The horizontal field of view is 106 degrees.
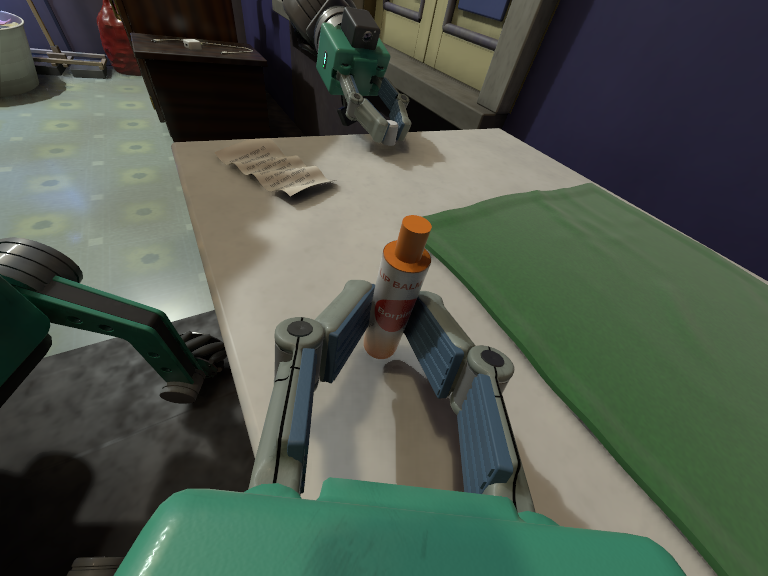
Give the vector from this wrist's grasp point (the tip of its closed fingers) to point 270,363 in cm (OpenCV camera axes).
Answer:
(-6.1, 2.5, 2.2)

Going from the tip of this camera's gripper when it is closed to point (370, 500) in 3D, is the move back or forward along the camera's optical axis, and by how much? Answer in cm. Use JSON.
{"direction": "back", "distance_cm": 8.3}

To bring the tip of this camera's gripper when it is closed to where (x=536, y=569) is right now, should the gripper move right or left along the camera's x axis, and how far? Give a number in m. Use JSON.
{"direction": "right", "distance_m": 0.016}

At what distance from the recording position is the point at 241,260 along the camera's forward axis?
7.56 inches

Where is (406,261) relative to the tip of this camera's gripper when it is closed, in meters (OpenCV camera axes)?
(0.005, -0.023, -0.024)

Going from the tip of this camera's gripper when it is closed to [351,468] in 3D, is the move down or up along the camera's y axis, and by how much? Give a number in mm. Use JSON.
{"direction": "down", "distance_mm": 64}

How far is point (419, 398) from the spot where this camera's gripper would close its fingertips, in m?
0.051

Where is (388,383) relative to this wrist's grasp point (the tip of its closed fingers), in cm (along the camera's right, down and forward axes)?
(0.0, 3.7, 2.5)

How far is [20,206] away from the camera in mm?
858

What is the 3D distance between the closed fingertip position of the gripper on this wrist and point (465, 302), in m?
0.092

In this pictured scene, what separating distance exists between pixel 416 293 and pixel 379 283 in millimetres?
15

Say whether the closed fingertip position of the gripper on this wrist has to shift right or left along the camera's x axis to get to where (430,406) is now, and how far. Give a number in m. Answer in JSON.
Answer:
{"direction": "right", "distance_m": 0.021}

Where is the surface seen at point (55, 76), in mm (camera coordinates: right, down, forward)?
(-1708, -1100, 1500)

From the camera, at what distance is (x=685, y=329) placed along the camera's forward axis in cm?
21.3

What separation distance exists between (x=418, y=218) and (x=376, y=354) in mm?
74

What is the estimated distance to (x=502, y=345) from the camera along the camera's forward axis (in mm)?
181

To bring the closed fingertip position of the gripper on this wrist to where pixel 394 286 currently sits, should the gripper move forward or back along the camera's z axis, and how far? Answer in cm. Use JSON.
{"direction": "back", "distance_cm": 2.0}

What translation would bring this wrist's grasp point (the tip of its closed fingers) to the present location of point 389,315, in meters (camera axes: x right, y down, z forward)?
(0.000, -0.002, -0.007)

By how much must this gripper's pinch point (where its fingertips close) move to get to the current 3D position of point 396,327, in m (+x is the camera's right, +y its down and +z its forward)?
(0.003, 0.004, -0.001)
